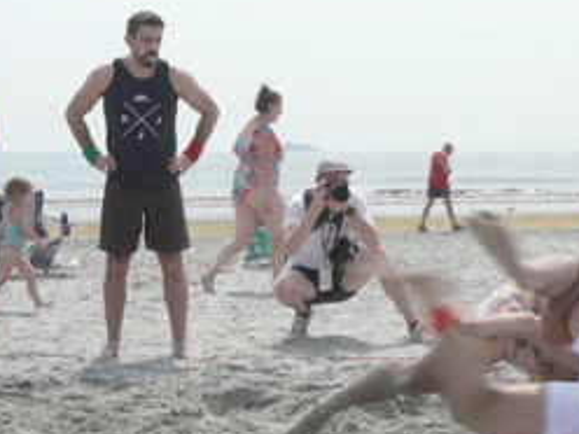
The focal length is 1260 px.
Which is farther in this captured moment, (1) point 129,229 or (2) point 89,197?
(2) point 89,197

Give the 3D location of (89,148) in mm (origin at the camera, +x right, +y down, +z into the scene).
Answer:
(-1064, -367, 6839)

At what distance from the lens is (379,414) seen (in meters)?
5.02

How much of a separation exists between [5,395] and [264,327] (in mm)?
2610

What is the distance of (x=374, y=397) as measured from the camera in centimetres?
427

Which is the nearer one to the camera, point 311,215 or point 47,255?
point 311,215

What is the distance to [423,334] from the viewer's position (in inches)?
287

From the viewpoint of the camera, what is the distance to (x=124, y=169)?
22.2 feet

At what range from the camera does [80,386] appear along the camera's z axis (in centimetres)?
597

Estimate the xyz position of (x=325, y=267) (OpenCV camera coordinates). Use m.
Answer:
(0.21, 0.29, 7.37)

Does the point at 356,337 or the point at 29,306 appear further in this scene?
the point at 29,306

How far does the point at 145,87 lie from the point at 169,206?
0.64 metres

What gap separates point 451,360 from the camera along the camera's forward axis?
11.9ft

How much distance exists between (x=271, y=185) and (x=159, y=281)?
77.1 inches

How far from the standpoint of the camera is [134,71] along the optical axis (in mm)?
6679

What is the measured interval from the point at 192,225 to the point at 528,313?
1940 centimetres

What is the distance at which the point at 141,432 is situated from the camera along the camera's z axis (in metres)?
4.95

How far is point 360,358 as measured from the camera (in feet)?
21.9

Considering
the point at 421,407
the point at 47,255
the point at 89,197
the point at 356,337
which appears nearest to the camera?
the point at 421,407

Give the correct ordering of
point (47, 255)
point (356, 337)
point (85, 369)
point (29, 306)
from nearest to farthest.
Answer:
point (85, 369) → point (356, 337) → point (29, 306) → point (47, 255)

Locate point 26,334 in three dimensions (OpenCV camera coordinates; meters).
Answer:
(-1.61, 0.73, 7.87)

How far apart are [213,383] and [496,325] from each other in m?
1.72

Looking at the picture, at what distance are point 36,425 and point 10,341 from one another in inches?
97.0
